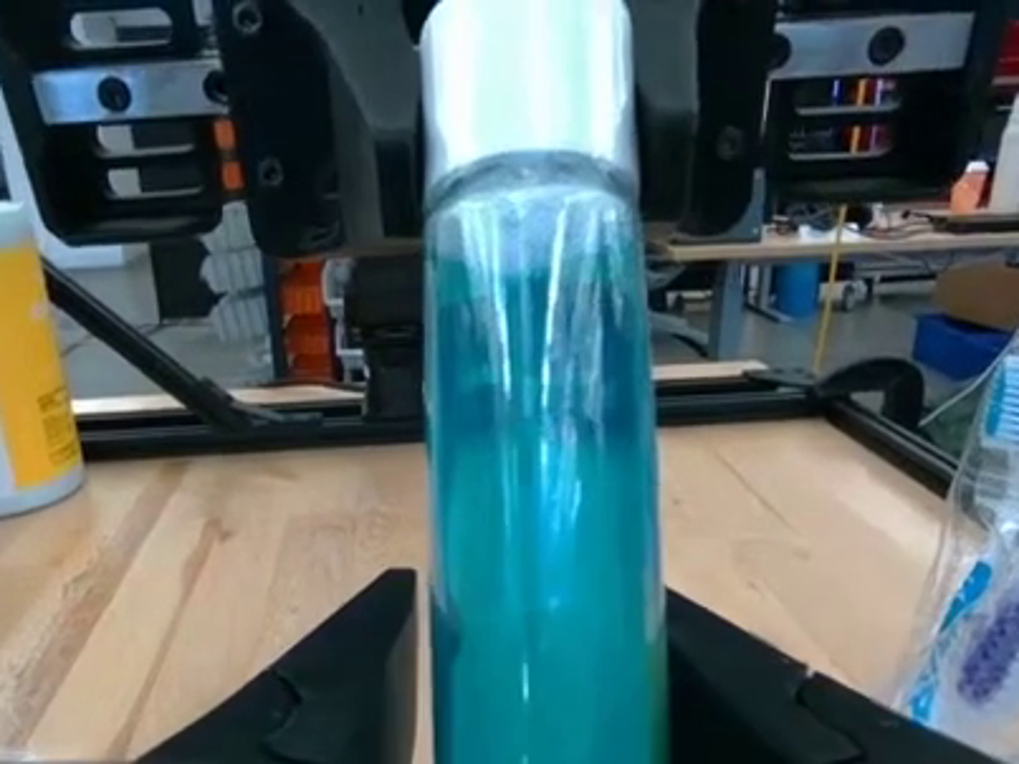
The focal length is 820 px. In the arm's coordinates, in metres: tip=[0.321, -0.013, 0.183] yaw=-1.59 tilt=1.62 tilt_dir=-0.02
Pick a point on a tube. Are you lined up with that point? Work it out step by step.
Tube: pixel (544, 481)
Going straight down, the gripper lands at: (507, 598)
Gap right in the image ≈ 0.001 m
Gap up in the image ≈ -0.026 m, after correcting for the viewing angle (in raw pixels, the point is above the landing spot)
Image right, in the arm's axes = (cos(yaw), sin(yaw)) = (cos(-1.59), sin(-1.59)) = (-0.019, -1.000)
Image up, in the arm's axes = (-sin(yaw), cos(yaw)) = (1.000, -0.019)
Move = gap right · image right + gap up · image up = 0.001 · (-0.019, -1.000) + (-0.026) · (1.000, -0.019) = (-0.026, -0.001) m
Goal = tip + move = (0.321, -0.013) + (-0.026, -0.001) = (0.295, -0.014) m
Distance to move = √((-0.026)² + (-0.001)²) = 0.026 m
Lined up (within 0.02 m)? 0.026 ≥ 0.02, so no
